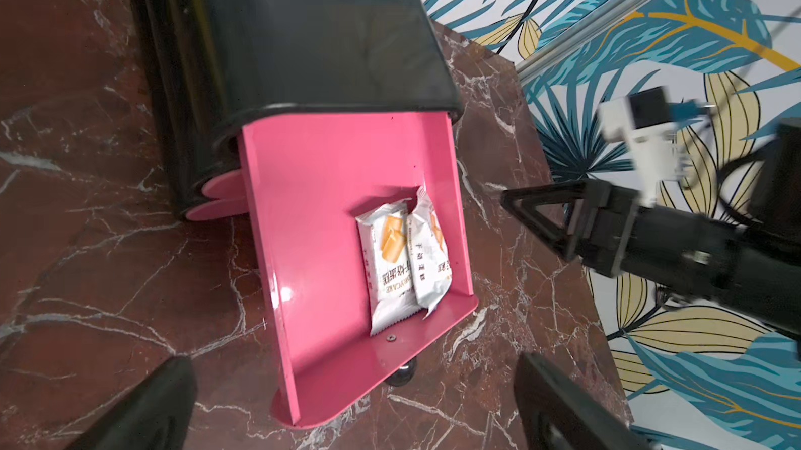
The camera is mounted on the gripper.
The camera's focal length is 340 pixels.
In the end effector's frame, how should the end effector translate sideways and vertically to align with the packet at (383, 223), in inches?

To line the gripper up with the packet at (383, 223) in its own frame, it should move 0.8 in to the right and 1.9 in down.

